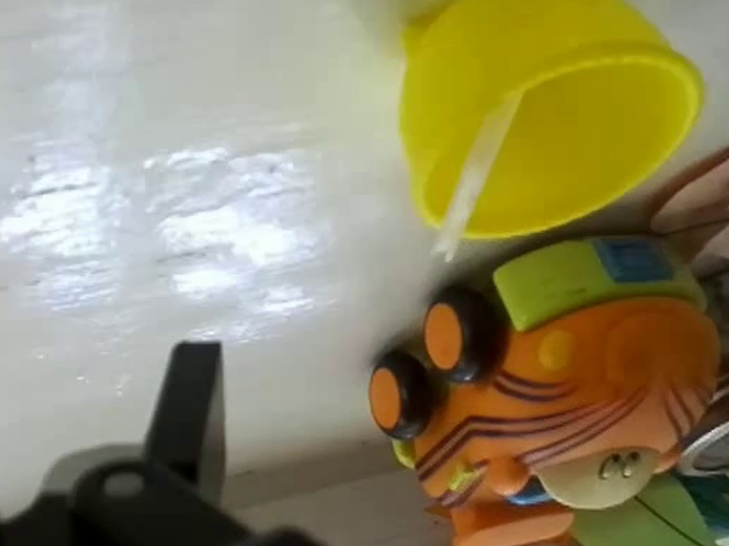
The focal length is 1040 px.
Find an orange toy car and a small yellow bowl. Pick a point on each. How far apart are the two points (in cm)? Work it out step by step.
Orange toy car: at (573, 401), depth ≈ 29.9 cm
Small yellow bowl: at (536, 34), depth ≈ 18.2 cm
Gap across the image ≈ 9.0 cm
Depth gap = 29.9 - 18.2 = 11.7 cm
Total distance = √(gap across the image² + depth gap²) = √(9.0² + 11.7²) = 14.8 cm
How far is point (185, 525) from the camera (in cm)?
10.8
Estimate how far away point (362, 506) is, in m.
0.446
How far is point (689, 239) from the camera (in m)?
0.322
